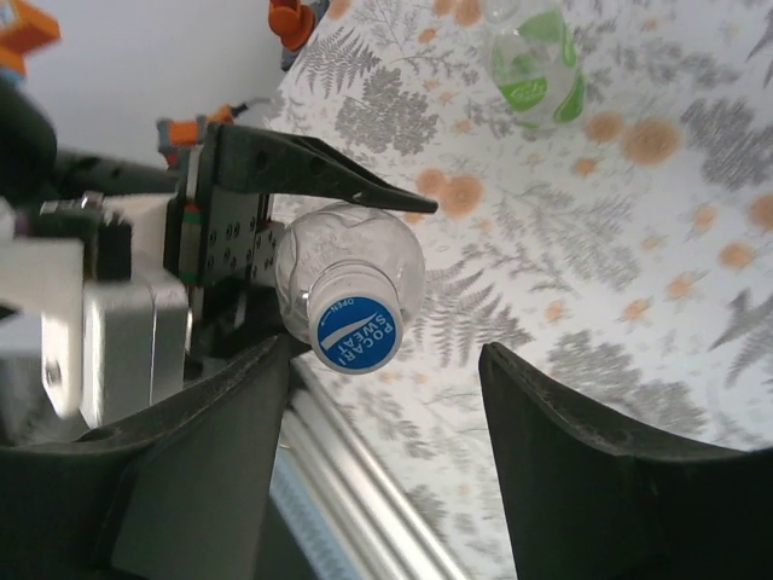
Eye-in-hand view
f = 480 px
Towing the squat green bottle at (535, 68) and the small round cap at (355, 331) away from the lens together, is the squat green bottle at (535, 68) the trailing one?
no
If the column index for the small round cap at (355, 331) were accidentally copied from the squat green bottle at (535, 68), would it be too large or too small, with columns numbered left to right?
too large
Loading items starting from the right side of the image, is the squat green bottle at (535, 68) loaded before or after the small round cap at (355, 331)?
before
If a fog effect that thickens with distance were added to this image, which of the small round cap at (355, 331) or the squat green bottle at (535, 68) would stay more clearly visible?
the small round cap
